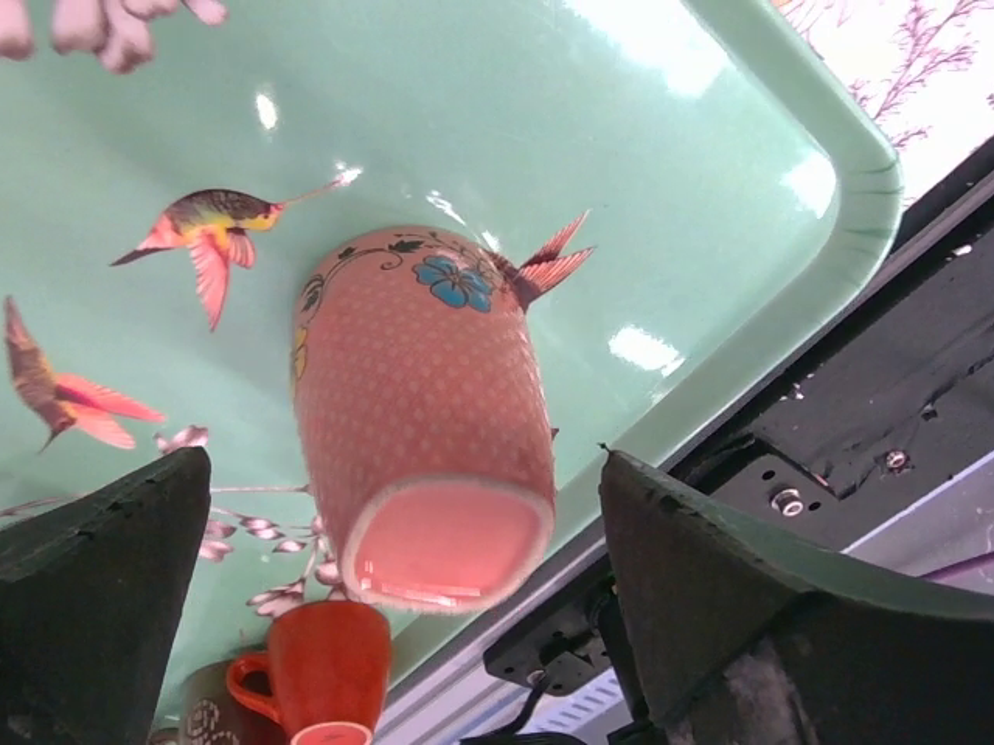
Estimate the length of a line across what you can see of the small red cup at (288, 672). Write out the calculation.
True size: about 8.5 cm
Edges: (227, 672), (389, 672)
Size in pixels = 389 - 227 = 162 px
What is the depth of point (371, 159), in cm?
20.8
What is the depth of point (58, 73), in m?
0.186
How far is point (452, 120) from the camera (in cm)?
20.4
